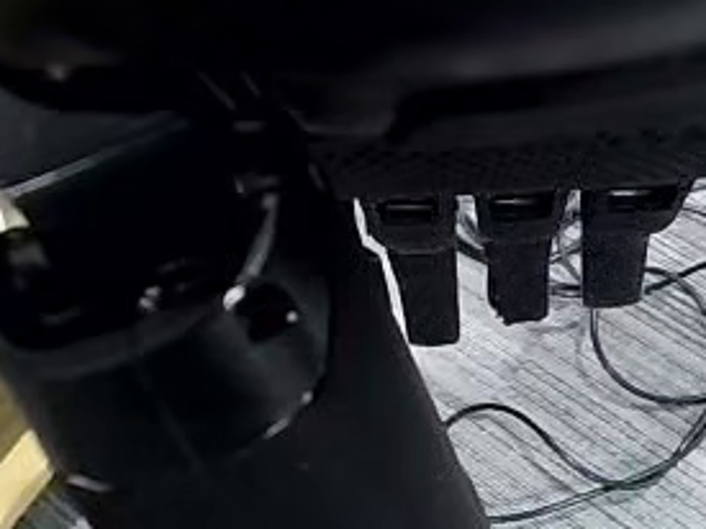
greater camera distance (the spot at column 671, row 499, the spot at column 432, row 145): The spot at column 671, row 499.
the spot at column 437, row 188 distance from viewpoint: 75 mm.
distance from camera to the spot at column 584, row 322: 588 mm.
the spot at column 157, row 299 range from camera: 65 mm.
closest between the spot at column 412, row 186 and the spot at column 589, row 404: The spot at column 412, row 186.
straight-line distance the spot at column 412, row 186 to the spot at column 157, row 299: 26 mm.
